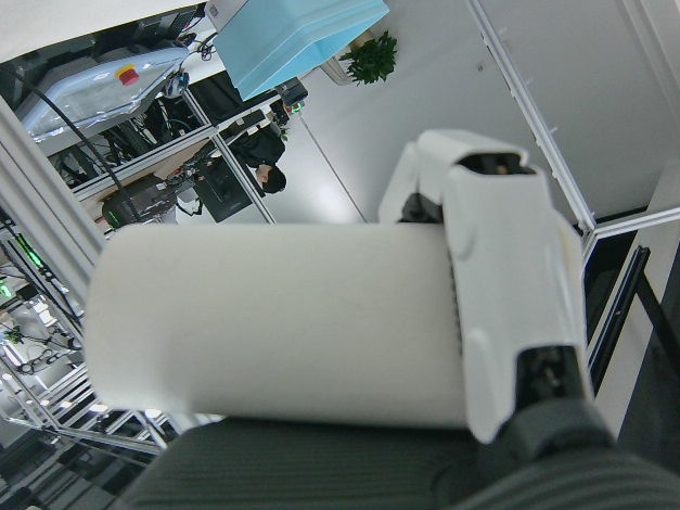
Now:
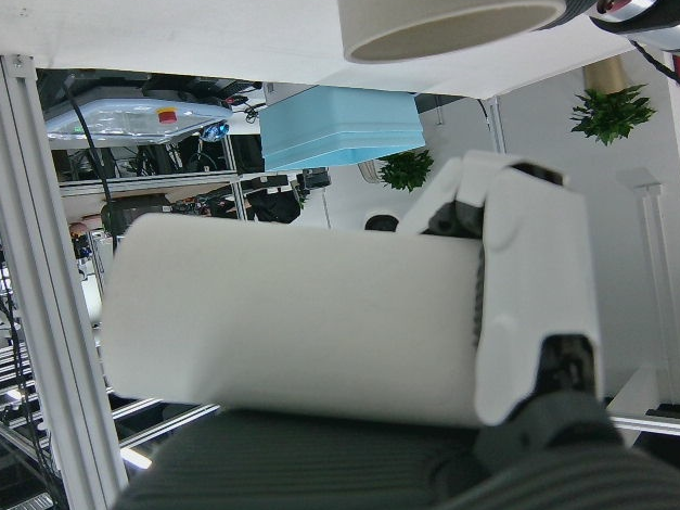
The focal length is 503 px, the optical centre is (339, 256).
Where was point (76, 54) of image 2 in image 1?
[15, 37]
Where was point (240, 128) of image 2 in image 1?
[199, 72]
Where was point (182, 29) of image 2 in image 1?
out of view
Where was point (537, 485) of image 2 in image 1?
on the gripper
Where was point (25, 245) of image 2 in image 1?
[56, 244]
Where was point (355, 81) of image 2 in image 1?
out of view
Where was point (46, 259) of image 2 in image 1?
[81, 250]
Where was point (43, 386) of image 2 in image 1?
hidden
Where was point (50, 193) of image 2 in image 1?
[56, 186]
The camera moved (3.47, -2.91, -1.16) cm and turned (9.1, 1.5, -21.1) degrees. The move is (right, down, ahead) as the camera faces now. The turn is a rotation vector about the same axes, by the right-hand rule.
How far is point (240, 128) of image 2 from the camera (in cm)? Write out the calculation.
Same point in image 1: (199, 72)
Lens distortion: small
Without the rotation = (199, 72) rotated by (-9.1, -1.5, 21.1) degrees = (251, 118)
Shift in x = 251 - 240 = 11 px
Pixels from centre = 251 - 339 = -88 px
Depth = (focal length * move right - pixels from centre * move ahead) / shift = (503 * 3.47 - (-88) * (-1.16)) / 11 = (1745.41 - 102.08) / 11 = 1643.33 / 11 = 149.4 cm
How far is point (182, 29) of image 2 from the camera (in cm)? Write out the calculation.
Same point in image 1: out of view, so can't triangulate
Depth ≈ 58.8 cm
